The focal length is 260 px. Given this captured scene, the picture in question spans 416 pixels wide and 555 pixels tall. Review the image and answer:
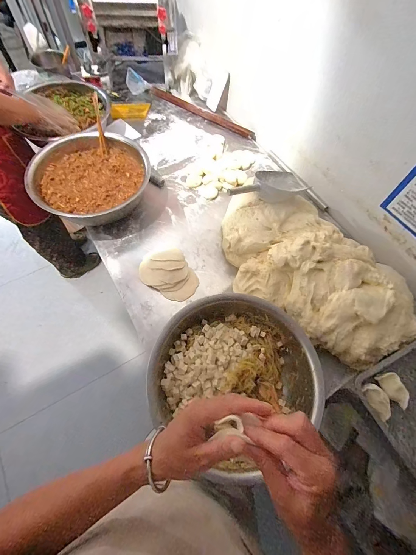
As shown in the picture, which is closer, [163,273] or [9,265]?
[163,273]

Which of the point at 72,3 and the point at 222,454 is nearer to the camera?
the point at 222,454

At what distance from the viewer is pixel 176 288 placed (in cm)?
79.1

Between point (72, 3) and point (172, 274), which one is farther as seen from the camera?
point (72, 3)

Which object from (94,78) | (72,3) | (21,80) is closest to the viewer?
(72,3)

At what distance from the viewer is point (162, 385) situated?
0.603m

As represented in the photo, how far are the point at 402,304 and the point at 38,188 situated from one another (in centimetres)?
114.8

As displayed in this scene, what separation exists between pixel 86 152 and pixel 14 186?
35.5 cm

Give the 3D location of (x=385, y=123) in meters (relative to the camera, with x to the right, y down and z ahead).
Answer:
(0.495, -0.428, 0.713)

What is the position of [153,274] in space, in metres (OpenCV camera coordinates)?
(-0.166, -0.009, 0.783)

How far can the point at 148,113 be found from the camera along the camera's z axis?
3.912 feet

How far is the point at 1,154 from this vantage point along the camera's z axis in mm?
932

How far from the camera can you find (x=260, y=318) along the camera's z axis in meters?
0.686

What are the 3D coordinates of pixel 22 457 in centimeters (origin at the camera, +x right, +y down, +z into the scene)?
(-90.1, 87.7, 124.4)

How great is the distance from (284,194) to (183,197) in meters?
0.372

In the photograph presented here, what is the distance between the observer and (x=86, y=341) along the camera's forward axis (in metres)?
1.513

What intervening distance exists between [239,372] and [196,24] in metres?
1.552

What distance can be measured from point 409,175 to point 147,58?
1267 mm

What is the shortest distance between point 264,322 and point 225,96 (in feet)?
3.634

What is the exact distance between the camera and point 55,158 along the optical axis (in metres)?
0.910

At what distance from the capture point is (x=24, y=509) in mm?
288

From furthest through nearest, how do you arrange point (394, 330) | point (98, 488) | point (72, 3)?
point (72, 3) > point (394, 330) > point (98, 488)

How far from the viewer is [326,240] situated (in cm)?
72.4
